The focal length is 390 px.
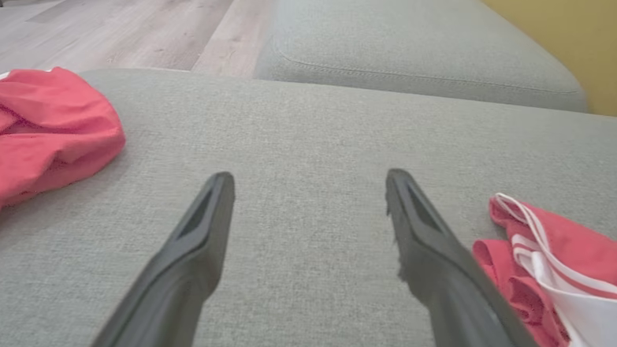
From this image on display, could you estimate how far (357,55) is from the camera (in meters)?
0.600

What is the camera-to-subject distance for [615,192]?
1.017 ft

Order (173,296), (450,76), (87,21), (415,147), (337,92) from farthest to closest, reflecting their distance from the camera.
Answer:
(87,21) > (450,76) > (337,92) > (415,147) > (173,296)

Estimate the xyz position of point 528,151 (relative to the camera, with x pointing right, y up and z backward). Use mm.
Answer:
(201, 20, -349)

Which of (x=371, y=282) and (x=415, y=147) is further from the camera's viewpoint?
(x=415, y=147)

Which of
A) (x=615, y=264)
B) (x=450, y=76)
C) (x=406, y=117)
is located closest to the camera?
(x=615, y=264)

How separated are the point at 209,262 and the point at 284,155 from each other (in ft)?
0.759

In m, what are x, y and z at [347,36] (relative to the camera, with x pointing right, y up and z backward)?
(0.067, 0.229, -0.629)

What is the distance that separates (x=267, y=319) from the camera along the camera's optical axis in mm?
204

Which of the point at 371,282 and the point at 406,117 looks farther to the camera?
the point at 406,117

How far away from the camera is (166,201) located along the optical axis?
0.856 feet

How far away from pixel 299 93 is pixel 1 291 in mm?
307

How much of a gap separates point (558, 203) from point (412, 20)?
0.520 m

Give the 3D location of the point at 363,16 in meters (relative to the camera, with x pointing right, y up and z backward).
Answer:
(0.102, 0.289, -0.691)

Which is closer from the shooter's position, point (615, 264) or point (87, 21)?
point (615, 264)

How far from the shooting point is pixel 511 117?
41.2 centimetres

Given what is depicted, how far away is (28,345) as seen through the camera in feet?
0.607

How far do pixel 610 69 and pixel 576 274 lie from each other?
0.628 meters

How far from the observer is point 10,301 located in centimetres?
20.0

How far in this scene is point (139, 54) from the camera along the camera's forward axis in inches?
52.63

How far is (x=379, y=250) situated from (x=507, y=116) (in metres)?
0.268

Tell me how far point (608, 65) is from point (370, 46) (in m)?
0.419

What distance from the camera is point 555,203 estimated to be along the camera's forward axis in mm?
290
